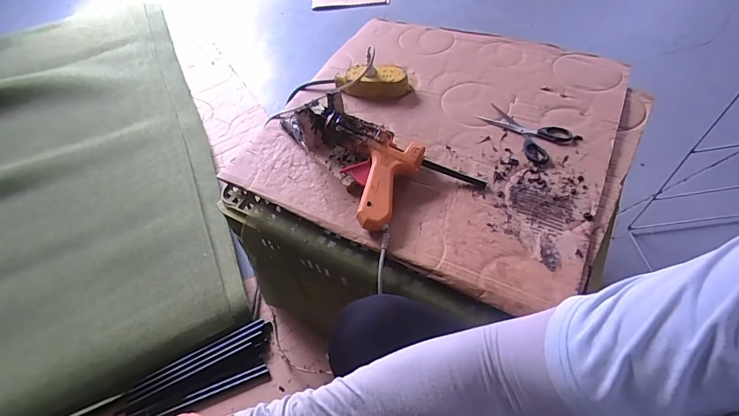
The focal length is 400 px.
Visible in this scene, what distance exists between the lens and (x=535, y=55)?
77.6 cm

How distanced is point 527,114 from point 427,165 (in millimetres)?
218

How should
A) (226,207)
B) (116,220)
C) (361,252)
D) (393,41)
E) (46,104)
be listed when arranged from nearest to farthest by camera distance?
(361,252), (226,207), (393,41), (116,220), (46,104)

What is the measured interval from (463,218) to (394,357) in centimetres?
27.1

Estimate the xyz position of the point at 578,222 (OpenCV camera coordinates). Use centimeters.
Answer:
(28.8, 2.0, 54.6)

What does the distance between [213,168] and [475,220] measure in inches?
31.17

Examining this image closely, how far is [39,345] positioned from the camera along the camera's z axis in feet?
2.614

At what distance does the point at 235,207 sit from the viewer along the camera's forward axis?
25.22 inches

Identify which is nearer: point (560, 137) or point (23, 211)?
point (560, 137)

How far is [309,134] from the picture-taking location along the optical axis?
641mm

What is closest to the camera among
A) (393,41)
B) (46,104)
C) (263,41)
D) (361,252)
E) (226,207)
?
(361,252)

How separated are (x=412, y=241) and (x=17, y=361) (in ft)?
2.706

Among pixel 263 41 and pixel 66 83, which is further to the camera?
pixel 263 41

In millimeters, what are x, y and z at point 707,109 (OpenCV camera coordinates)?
(1165, -340, 1369)

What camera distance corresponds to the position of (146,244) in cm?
91.4

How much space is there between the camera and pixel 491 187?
0.597 meters

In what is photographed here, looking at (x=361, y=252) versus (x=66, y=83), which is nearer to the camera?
(x=361, y=252)

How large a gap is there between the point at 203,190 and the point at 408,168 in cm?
63.9

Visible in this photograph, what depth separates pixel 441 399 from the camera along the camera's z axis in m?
0.313

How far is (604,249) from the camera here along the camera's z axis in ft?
1.767

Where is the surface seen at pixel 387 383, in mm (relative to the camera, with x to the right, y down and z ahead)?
(15, 144, 326)

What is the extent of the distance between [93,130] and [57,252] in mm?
477

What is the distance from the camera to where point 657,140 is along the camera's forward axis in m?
1.383
